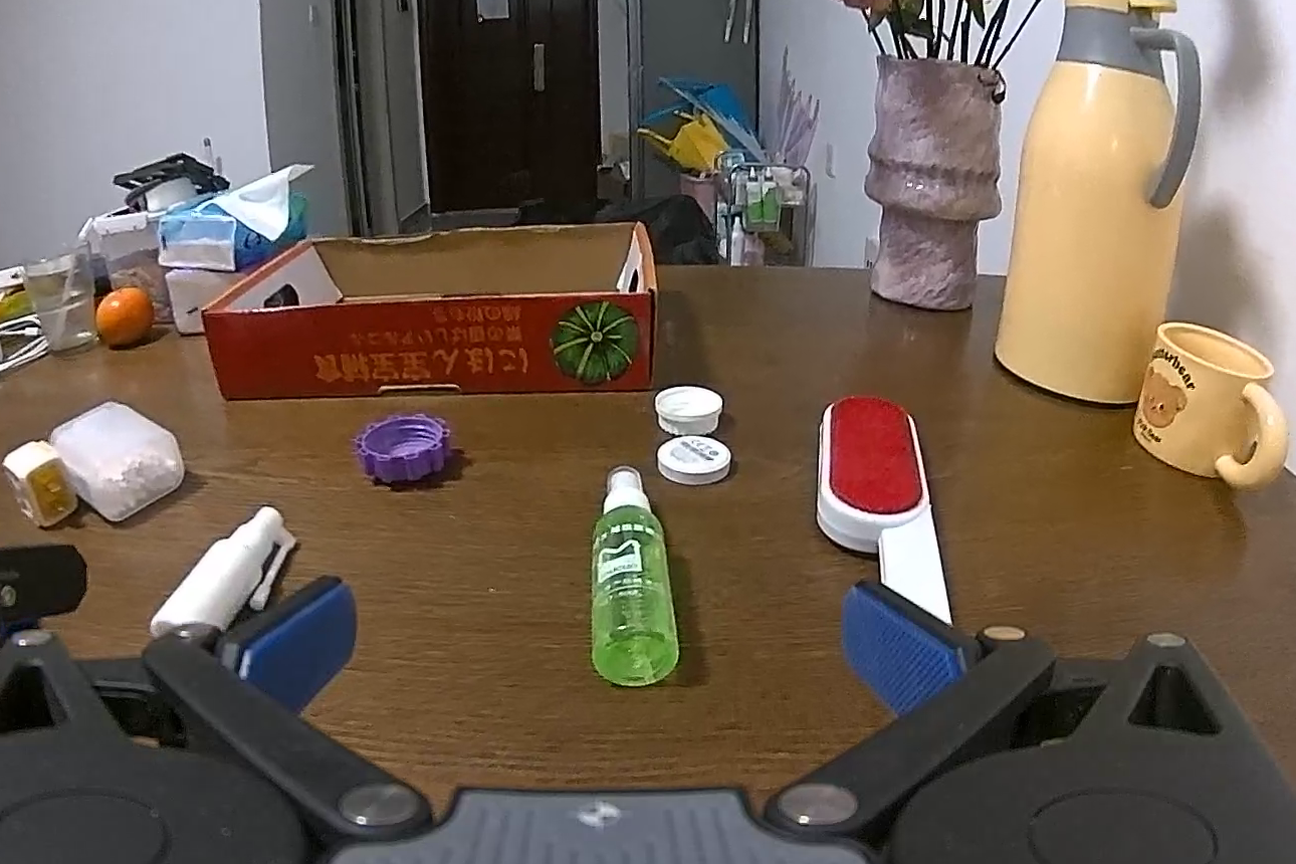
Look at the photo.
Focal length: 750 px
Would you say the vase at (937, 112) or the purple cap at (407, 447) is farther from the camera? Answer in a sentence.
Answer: Of the vase at (937, 112) and the purple cap at (407, 447), the one farther from the camera is the vase.
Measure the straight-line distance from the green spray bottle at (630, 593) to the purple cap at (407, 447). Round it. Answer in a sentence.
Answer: As the crow flies, the green spray bottle at (630, 593) to the purple cap at (407, 447) is 19 cm.
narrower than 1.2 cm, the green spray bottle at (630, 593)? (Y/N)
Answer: N
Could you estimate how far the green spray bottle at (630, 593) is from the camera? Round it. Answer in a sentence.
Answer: Looking through the camera, the green spray bottle at (630, 593) is about 28 cm away.
